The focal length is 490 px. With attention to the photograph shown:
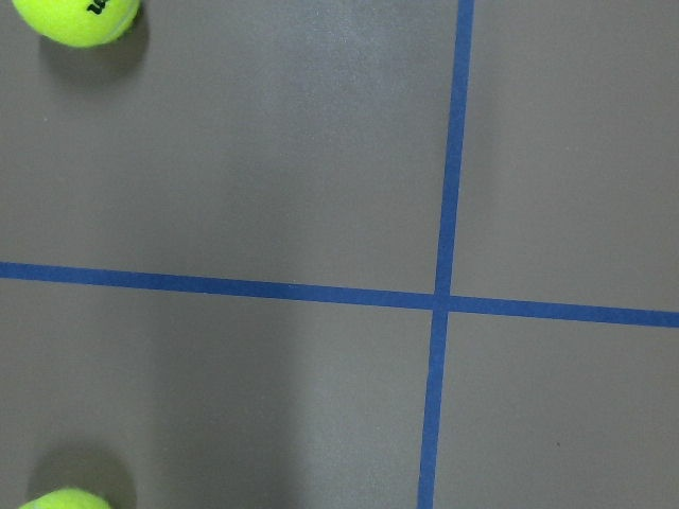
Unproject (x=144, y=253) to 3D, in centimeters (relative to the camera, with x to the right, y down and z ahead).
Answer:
(-12.3, 0.1, 30.8)

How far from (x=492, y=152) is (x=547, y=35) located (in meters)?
0.082

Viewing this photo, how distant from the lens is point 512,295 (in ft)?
1.019

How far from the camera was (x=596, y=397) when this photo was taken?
31.2cm

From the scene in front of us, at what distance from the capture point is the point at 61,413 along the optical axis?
30.8cm

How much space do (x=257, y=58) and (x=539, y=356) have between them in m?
0.260

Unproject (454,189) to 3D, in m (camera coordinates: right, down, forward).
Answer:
(0.073, -0.040, 0.309)

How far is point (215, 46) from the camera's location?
307 millimetres

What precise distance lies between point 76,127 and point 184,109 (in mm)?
68

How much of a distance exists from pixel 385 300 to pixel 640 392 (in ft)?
0.571

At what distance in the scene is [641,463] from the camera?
0.313 m

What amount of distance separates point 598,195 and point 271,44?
0.749 feet

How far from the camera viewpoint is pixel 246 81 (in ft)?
1.008

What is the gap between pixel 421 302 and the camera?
1.018ft

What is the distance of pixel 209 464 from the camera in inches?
12.21

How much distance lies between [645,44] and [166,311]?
34.8 cm

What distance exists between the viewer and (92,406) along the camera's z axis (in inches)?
12.15

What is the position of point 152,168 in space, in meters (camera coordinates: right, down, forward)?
(-0.118, -0.053, 0.307)
